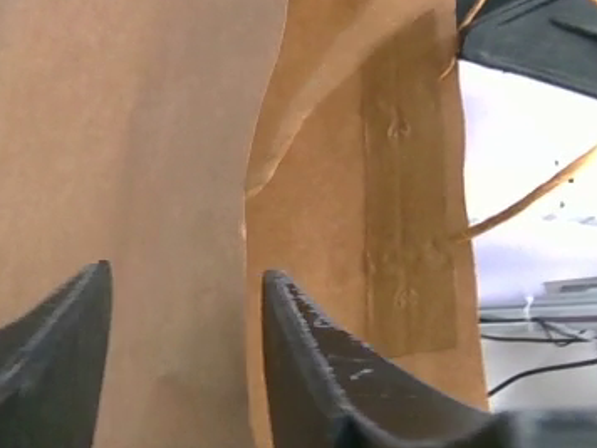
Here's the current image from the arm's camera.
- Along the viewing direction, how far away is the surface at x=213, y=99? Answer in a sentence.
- The camera is 19.6 cm from the surface at x=213, y=99.
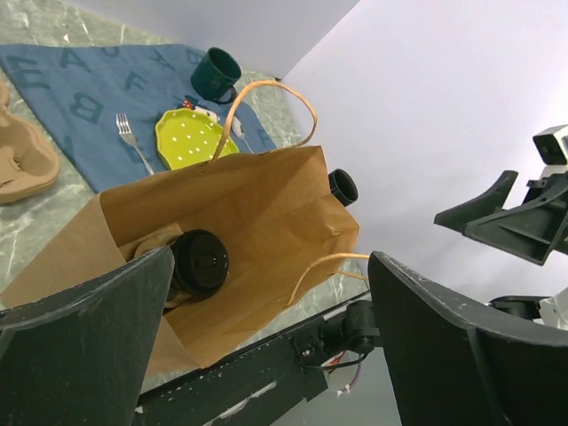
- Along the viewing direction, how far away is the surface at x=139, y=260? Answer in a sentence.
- The camera is 12.4 cm from the surface at x=139, y=260.
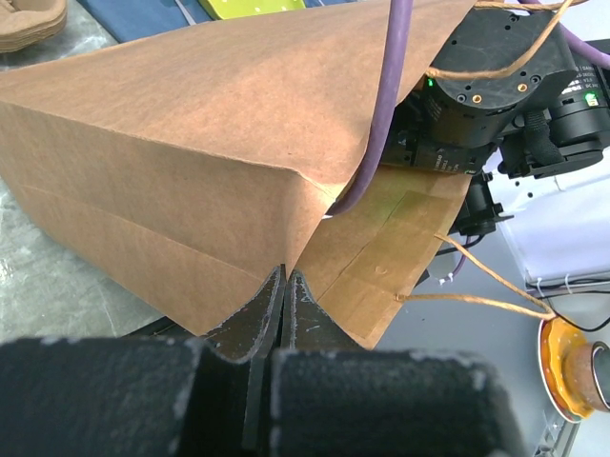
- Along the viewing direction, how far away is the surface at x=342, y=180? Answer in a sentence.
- The camera is 12.3 cm from the surface at x=342, y=180.
